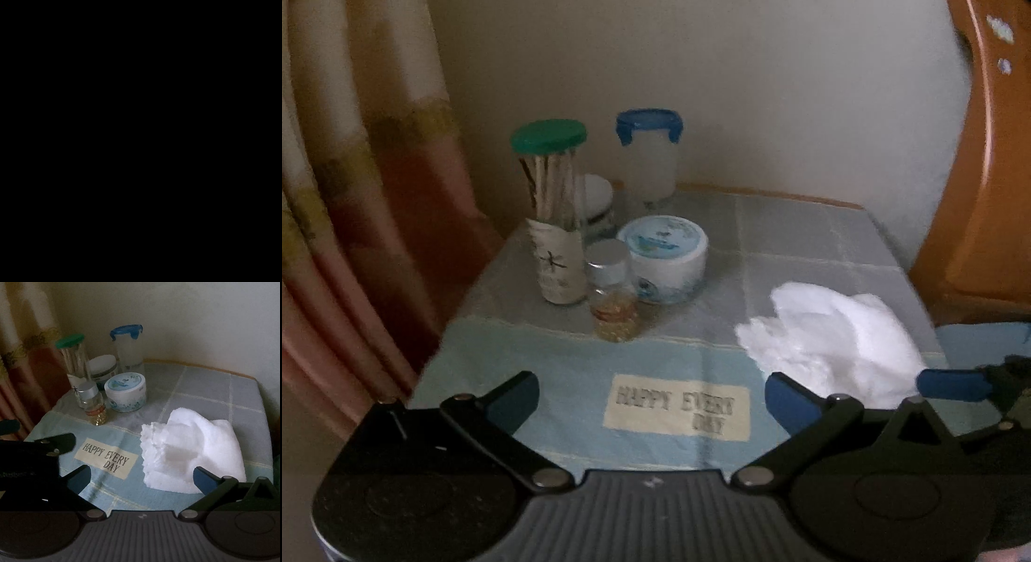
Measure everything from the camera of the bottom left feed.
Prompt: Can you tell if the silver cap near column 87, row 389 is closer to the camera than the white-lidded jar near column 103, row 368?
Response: yep

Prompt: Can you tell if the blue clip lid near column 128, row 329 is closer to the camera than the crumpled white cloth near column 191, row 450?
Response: nope

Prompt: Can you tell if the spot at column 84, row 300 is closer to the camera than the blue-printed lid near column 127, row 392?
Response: nope

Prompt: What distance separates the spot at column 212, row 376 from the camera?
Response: 44.4 cm

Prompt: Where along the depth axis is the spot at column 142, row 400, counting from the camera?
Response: 36.5 cm

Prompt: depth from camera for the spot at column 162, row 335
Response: 48.0 cm

